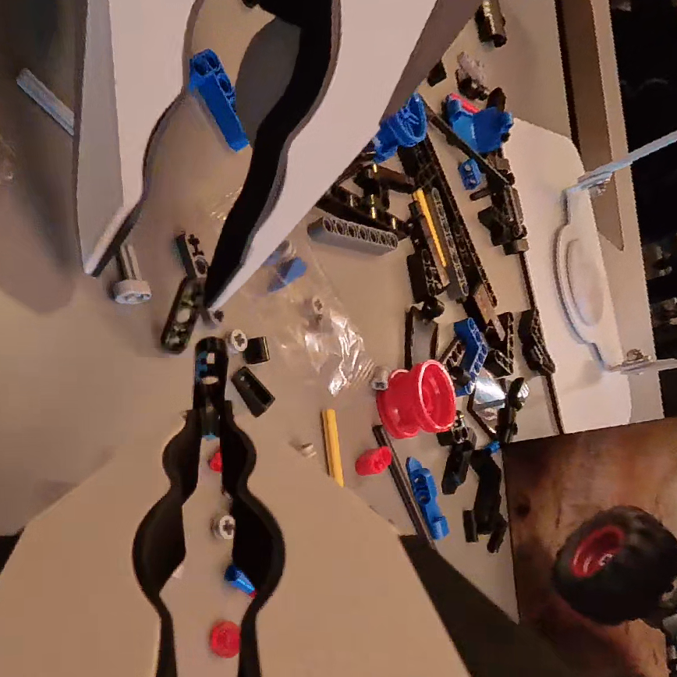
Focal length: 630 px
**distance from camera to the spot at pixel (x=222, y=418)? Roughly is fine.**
Around 13 cm.

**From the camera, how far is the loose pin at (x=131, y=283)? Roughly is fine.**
Roughly 18 cm from the viewpoint.

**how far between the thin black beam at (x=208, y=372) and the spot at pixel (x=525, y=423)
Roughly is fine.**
approx 30 cm

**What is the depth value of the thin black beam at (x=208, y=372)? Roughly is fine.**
About 14 cm from the camera.

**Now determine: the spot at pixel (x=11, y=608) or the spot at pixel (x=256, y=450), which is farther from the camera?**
That's the spot at pixel (x=256, y=450).

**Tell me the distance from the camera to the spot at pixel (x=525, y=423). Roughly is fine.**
Approximately 40 cm.

